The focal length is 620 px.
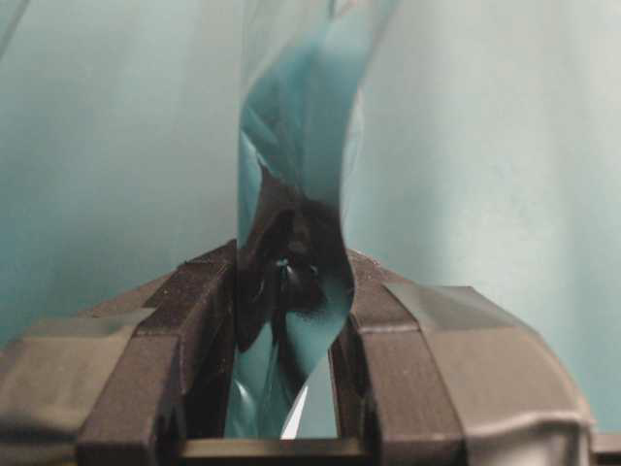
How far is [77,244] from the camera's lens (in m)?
0.17

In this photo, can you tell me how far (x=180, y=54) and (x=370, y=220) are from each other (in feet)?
0.28

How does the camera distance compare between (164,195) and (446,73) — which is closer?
(164,195)

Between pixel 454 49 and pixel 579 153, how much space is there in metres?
0.06

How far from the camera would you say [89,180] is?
18.0cm

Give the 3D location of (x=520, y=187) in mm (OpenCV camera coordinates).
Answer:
(69, -13, 191)

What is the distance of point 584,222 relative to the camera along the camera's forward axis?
0.612 ft

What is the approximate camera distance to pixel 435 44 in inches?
8.59

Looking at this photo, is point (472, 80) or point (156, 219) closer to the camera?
point (156, 219)

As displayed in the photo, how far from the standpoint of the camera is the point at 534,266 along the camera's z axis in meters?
0.18

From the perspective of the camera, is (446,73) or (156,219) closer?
(156,219)

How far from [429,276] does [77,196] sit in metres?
0.10

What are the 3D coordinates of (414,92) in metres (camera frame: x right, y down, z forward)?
(0.039, -0.046, 0.207)

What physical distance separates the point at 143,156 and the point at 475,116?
108 millimetres

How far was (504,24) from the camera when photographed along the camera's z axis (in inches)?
8.86

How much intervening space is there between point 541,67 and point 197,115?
0.12 meters

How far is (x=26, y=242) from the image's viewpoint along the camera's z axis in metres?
0.17

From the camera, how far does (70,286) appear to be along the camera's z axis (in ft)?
0.54

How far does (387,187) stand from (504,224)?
0.119ft

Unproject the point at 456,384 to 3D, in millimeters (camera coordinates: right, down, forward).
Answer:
(19, 18, 73)

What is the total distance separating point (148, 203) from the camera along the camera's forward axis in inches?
6.98
